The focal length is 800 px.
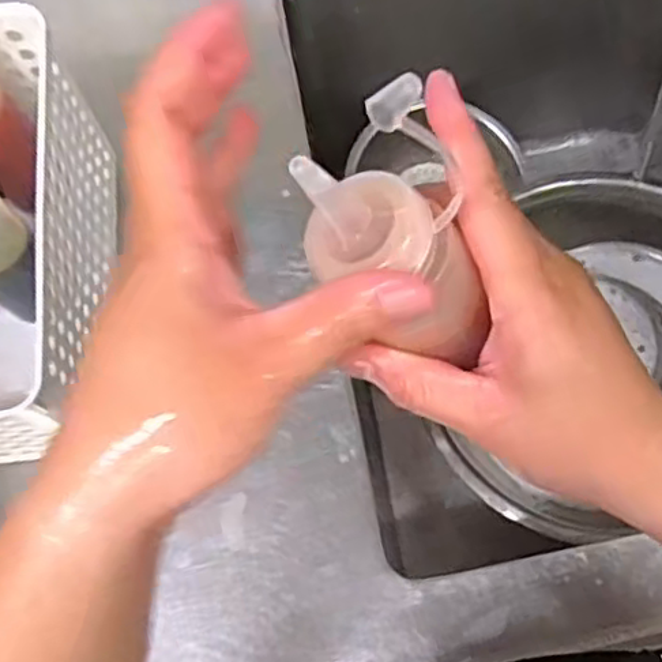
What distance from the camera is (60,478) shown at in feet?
0.801

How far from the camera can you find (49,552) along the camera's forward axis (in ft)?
0.779

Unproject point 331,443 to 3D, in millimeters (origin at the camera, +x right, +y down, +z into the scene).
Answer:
(4, 79, 554)

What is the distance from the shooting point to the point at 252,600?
1.725 feet

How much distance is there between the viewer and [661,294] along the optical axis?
76.5 centimetres

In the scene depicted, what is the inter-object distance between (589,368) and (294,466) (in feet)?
1.076

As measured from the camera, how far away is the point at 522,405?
0.856 feet

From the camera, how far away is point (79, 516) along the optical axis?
23.7 centimetres

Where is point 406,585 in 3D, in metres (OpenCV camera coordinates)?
(0.052, 0.169, 0.520)

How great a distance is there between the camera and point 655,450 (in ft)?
0.852

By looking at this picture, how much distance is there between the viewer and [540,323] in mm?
254

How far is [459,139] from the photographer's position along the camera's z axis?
0.263 meters

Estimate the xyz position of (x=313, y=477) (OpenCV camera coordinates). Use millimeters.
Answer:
(-8, 102, 551)
